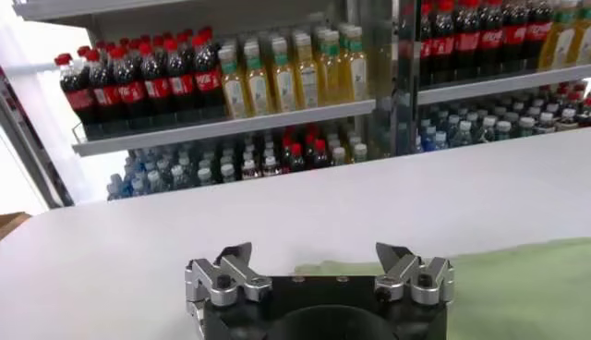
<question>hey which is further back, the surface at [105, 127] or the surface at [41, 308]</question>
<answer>Looks like the surface at [105, 127].</answer>
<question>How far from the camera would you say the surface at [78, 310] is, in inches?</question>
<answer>Roughly 9.6 inches.</answer>
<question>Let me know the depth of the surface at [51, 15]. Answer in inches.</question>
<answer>Close to 29.9 inches.</answer>
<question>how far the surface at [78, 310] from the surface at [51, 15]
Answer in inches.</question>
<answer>That's roughly 33.4 inches.</answer>
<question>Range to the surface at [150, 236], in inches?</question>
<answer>Its depth is about 12.5 inches.</answer>
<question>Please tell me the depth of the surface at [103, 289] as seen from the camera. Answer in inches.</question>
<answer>I'd estimate 10.2 inches.</answer>
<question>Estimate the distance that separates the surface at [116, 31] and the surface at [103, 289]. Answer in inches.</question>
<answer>My estimate is 43.9 inches.</answer>
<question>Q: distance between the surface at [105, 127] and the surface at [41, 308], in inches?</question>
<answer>Somewhere around 30.2 inches.</answer>
